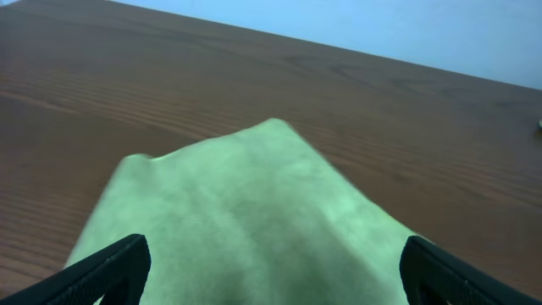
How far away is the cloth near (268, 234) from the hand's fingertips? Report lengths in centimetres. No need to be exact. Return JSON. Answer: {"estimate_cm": 15}
